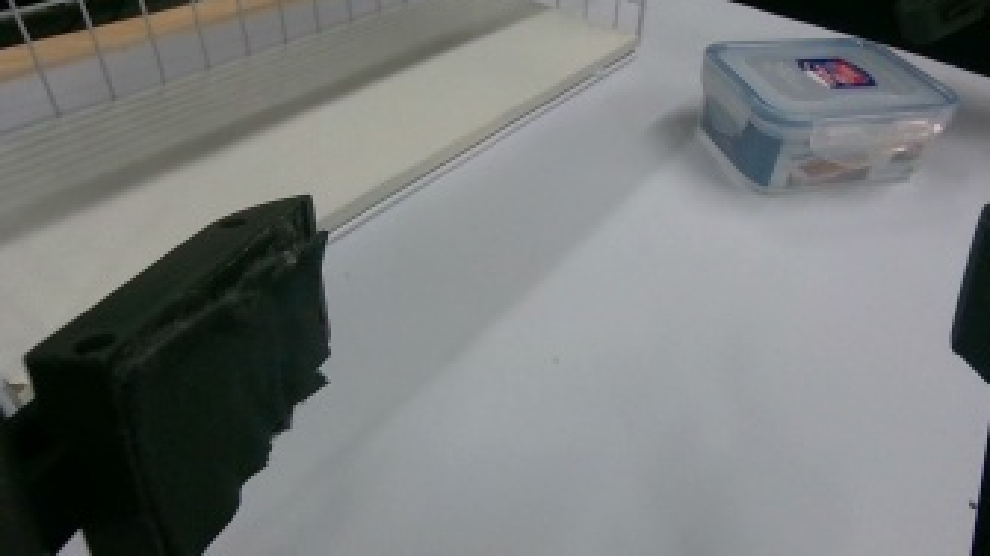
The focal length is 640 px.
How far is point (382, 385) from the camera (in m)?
0.224
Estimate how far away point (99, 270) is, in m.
0.237
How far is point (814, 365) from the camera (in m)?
0.251
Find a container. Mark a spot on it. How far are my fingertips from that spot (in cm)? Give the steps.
Where the fingertips would meet: pixel (636, 213), depth ≈ 11.2 cm
Container: pixel (823, 113), depth ≈ 31.7 cm
Ahead = object depth − fingertip depth = 31.7 − 11.2 = 20.5 cm
Right of the fingertips ≈ 11.1 cm
Down from the fingertips ≈ -4.5 cm
Straight-line distance = √(ahead² + right² + down²) = √(20.5² + 11.1² + (-4.5)²) = 23.7 cm
